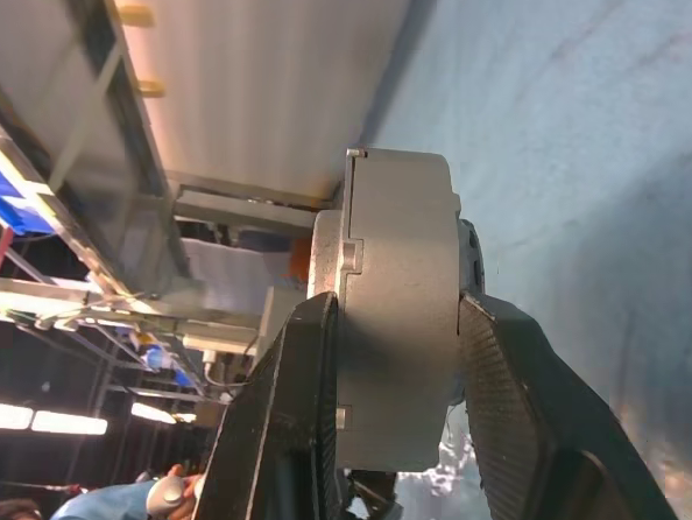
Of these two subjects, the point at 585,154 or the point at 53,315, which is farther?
the point at 53,315

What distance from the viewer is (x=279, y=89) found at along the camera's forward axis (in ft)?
2.686

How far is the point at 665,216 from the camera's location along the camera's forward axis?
5.57 inches

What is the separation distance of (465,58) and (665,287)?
0.891 feet

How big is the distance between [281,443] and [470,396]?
42 mm

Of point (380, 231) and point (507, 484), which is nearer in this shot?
point (507, 484)

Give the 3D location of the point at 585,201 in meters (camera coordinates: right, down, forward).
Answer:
(0.097, -0.024, 0.186)

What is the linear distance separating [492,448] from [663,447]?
0.086 m

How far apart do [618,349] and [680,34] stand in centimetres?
10.7

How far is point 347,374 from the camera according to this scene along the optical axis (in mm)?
96

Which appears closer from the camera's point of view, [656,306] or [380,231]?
[380,231]

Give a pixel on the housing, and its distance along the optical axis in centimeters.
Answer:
(402,315), 9.4 centimeters

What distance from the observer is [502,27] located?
29.3cm

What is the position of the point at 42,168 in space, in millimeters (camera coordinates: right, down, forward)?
(-327, -99, 487)

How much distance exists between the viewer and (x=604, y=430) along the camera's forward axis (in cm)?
6.2

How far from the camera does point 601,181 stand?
17.8 centimetres

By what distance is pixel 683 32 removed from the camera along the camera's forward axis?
0.493ft

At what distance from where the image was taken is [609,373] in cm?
15.2
